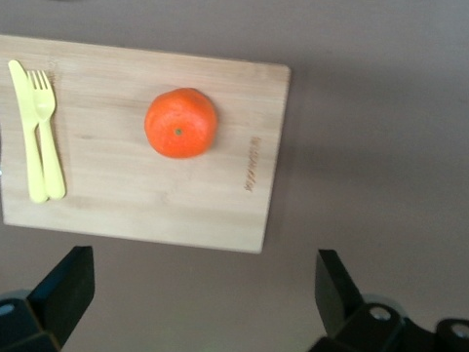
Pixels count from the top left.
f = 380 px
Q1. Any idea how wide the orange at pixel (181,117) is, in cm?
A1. Around 7.4 centimetres, I'd say.

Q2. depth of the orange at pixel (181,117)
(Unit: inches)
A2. Approximately 14.7 inches.

